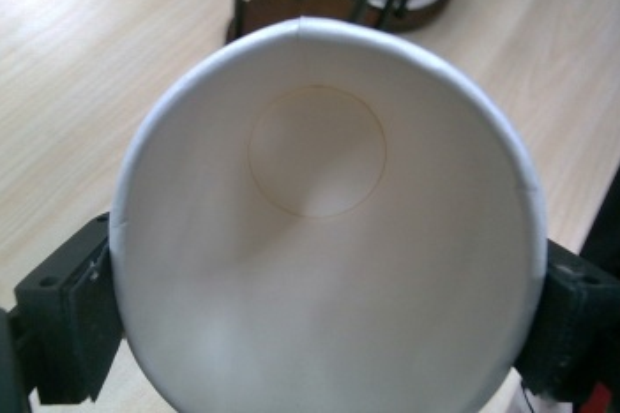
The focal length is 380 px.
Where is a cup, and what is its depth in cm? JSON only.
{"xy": [327, 228], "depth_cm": 12.7}
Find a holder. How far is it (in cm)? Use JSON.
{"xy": [327, 7], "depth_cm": 26.8}
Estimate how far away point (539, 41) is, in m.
0.292
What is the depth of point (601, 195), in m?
0.252
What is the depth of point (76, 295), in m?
0.063
